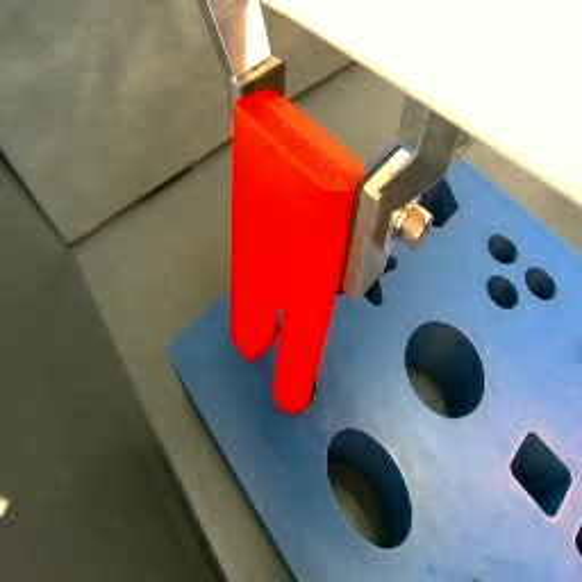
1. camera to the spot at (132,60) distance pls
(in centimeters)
Depth: 28.7 cm.
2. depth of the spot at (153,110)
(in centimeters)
Around 29.9 cm.
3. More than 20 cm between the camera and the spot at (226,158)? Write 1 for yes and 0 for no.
1
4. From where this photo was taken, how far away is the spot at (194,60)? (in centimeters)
About 31.0 cm.
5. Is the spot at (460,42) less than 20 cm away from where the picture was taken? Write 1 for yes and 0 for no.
1
